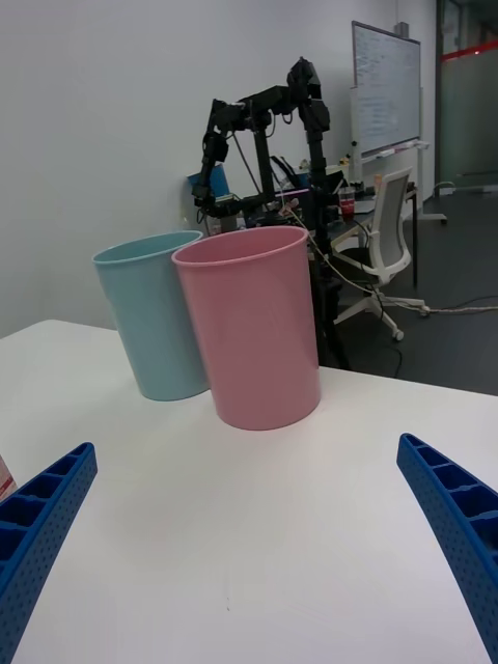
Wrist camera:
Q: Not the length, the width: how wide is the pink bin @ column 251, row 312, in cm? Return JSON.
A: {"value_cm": 14.2}
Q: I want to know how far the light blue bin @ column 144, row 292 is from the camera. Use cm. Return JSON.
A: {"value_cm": 53.8}
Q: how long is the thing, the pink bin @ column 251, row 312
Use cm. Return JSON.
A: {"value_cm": 26.4}
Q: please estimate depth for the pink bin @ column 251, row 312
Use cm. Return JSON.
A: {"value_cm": 44.1}
